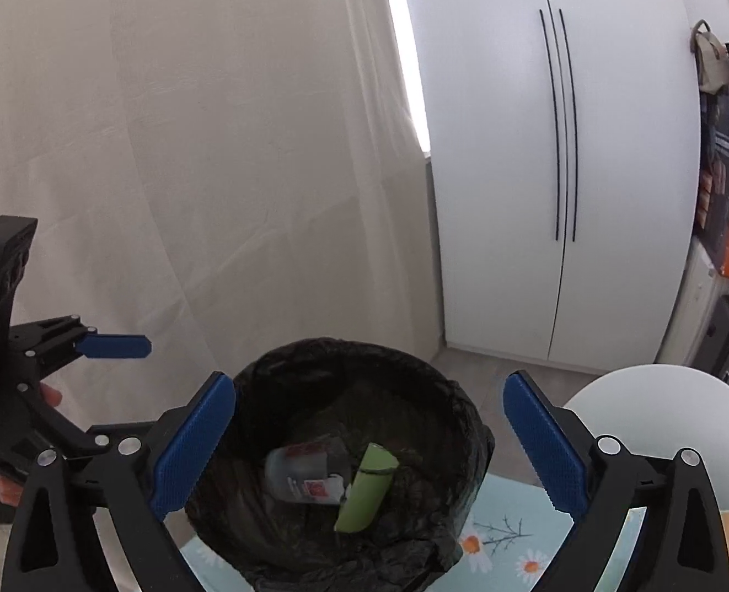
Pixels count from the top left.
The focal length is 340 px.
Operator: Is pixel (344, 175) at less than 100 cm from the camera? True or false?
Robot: true
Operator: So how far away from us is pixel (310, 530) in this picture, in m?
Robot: 0.309 m
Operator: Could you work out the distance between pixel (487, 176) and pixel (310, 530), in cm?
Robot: 113.2 cm
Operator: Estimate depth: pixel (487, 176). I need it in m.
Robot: 1.077 m
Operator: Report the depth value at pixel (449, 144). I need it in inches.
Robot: 42.8 in
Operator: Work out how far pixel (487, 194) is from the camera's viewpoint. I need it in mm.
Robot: 1109 mm
